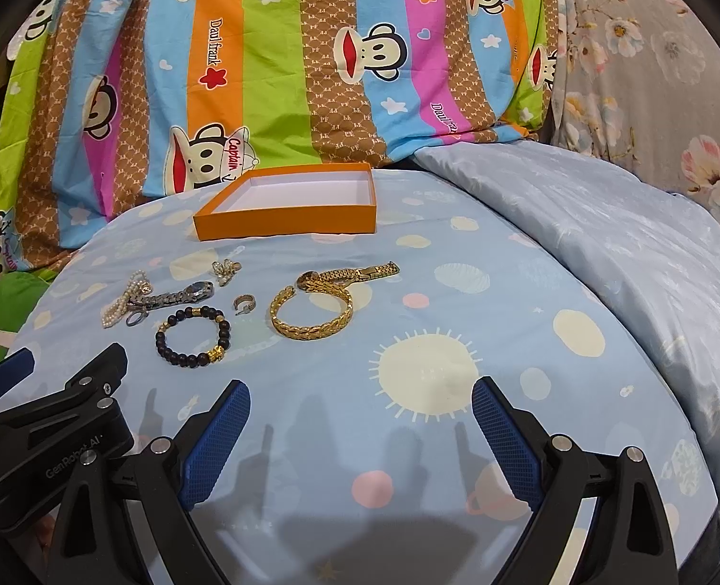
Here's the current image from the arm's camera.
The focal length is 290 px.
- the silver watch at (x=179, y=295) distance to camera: 22 centimeters.
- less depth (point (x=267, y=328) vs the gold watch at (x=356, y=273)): Point (x=267, y=328).
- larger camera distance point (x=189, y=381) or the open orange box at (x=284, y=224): The open orange box at (x=284, y=224).
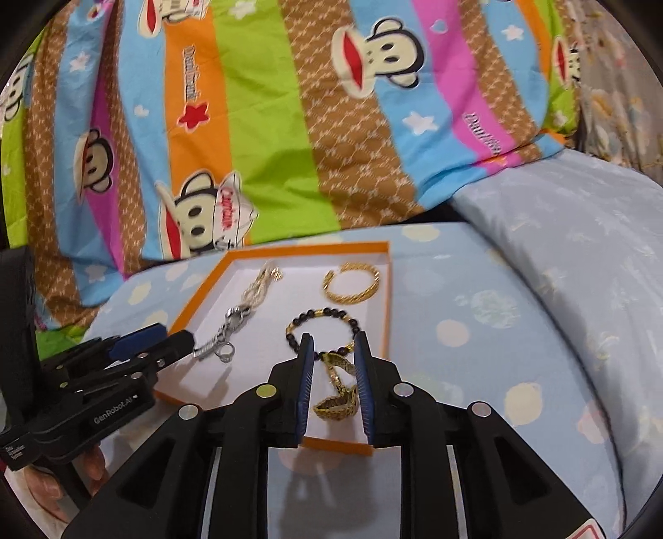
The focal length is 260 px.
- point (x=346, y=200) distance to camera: 40 centimeters.
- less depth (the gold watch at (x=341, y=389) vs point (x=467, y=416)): Point (x=467, y=416).
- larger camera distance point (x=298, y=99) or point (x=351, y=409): Point (x=298, y=99).
